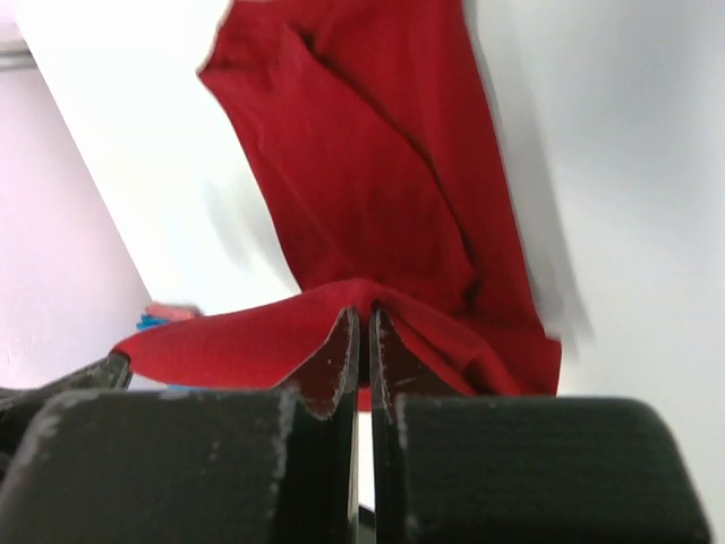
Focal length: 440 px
- lens-to-spot at pixel [665, 48] distance: 179 millimeters
- the spot at pixel [502, 305]–the spot at pixel [126, 48] distance: 448 millimeters
- the spot at pixel [425, 241] or the spot at pixel [631, 134] farther away: the spot at pixel [425, 241]
- depth to the spot at pixel [502, 305]: 270 millimeters
- range to the spot at pixel [126, 48]: 454 millimeters
- the spot at pixel [232, 246] depth: 462 millimeters
- range to the spot at pixel [275, 189]: 361 millimeters
- the spot at pixel [275, 189] → the spot at pixel [665, 48] length: 267 millimeters
